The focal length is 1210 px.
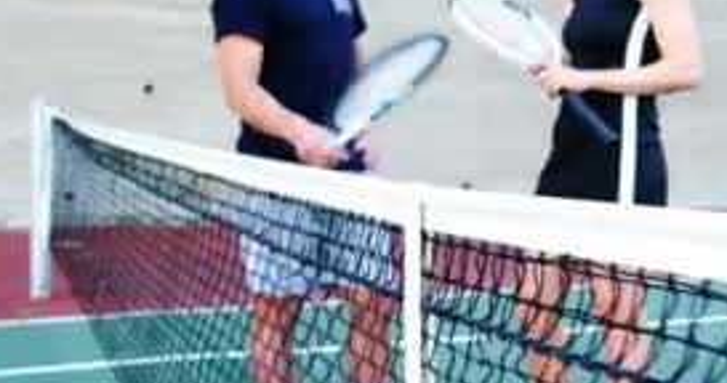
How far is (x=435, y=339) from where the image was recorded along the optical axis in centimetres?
165

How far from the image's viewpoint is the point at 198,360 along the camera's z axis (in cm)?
340

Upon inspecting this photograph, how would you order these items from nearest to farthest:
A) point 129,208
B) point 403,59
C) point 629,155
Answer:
1. point 629,155
2. point 403,59
3. point 129,208

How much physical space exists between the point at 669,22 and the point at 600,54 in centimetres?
17

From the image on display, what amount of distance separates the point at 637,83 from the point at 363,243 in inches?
22.3

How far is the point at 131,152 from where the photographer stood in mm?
3534

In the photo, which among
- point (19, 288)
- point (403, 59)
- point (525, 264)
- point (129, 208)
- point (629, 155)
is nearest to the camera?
point (525, 264)

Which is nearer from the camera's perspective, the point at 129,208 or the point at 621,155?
the point at 621,155

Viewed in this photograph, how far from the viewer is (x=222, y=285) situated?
3.64 meters

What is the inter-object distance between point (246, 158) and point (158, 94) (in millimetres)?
5438

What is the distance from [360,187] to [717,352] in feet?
2.26

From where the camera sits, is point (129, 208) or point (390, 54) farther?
point (129, 208)

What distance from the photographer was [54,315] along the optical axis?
4631 mm

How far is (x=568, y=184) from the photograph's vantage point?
2.21 metres

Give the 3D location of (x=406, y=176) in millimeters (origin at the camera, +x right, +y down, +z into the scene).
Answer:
(289, -99, 8194)

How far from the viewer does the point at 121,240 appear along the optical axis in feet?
15.3

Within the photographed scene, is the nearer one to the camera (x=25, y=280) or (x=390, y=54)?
(x=390, y=54)

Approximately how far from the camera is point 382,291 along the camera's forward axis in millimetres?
1708

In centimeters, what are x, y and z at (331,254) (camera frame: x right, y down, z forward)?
(-5, 10, 199)

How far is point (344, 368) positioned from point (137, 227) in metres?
1.68

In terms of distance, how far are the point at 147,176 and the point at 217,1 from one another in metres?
1.44

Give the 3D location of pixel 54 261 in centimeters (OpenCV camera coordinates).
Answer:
(-136, 32, 564)

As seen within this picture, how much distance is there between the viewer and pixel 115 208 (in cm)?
449
